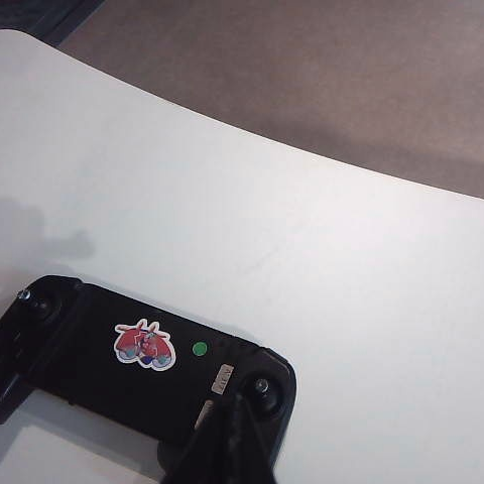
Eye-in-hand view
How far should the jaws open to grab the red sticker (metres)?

Approximately 0.030 m.

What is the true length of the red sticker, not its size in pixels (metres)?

About 0.043 m, I think.

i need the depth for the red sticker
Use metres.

Roughly 0.326 m.

